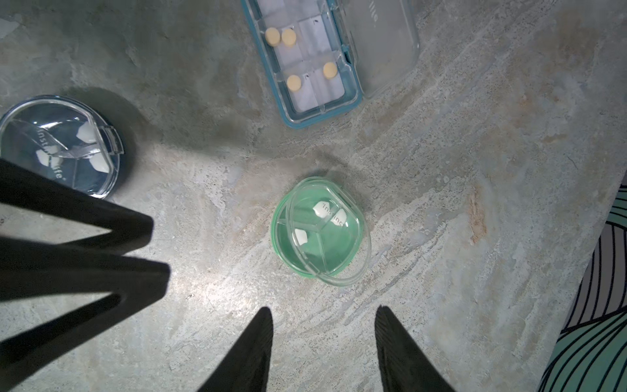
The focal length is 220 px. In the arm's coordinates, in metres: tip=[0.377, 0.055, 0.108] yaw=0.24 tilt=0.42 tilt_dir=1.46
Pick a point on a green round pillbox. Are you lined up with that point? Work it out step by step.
Green round pillbox: pixel (315, 234)
Where the gripper would land: (303, 251)
Offset right in the image ≈ 0.010 m
Offset up in the image ≈ 0.012 m
Image right, in the arm's axes = (cos(yaw), sin(yaw)) = (cos(0.24), sin(0.24)) = (0.971, 0.238)
Image up, in the arm's axes = (-sin(yaw), cos(yaw)) = (-0.238, 0.971)
Move = offset right × image right + offset up × image up = 0.010 × (0.971, 0.238) + 0.012 × (-0.238, 0.971) = (0.007, 0.014) m
Target = tip + move = (0.377, 0.055) + (0.007, 0.014) = (0.384, 0.069) m
Length of the move = √(0.007² + 0.014²) = 0.016 m
Lined up (within 0.02 m)? 0.016 < 0.02, so yes
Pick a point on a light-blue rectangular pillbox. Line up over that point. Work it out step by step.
Light-blue rectangular pillbox: pixel (315, 67)
Where the gripper would land: (303, 251)
Offset right in the image ≈ 0.010 m
Offset up in the image ≈ 0.141 m
Image right, in the arm's axes = (cos(yaw), sin(yaw)) = (cos(0.24), sin(0.24)) = (0.971, 0.238)
Image up, in the arm's axes = (-sin(yaw), cos(yaw)) = (-0.238, 0.971)
Move = offset right × image right + offset up × image up = 0.010 × (0.971, 0.238) + 0.141 × (-0.238, 0.971) = (-0.024, 0.139) m
Target = tip + move = (0.377, 0.055) + (-0.024, 0.139) = (0.353, 0.194) m
Length of the move = √((-0.024)² + 0.139²) = 0.141 m
Lined up before the move (within 0.02 m)? 0.141 ≥ 0.02, so no
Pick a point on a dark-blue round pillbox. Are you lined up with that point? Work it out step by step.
Dark-blue round pillbox: pixel (60, 146)
Where the gripper would land: (303, 251)
Offset right in the image ≈ -0.173 m
Offset up in the image ≈ 0.075 m
Image right, in the arm's axes = (cos(yaw), sin(yaw)) = (cos(0.24), sin(0.24)) = (0.971, 0.238)
Image up, in the arm's axes = (-sin(yaw), cos(yaw)) = (-0.238, 0.971)
Move = offset right × image right + offset up × image up = -0.173 × (0.971, 0.238) + 0.075 × (-0.238, 0.971) = (-0.186, 0.032) m
Target = tip + move = (0.377, 0.055) + (-0.186, 0.032) = (0.191, 0.087) m
Length of the move = √((-0.186)² + 0.032²) = 0.189 m
Lined up (within 0.02 m)? 0.189 ≥ 0.02, so no
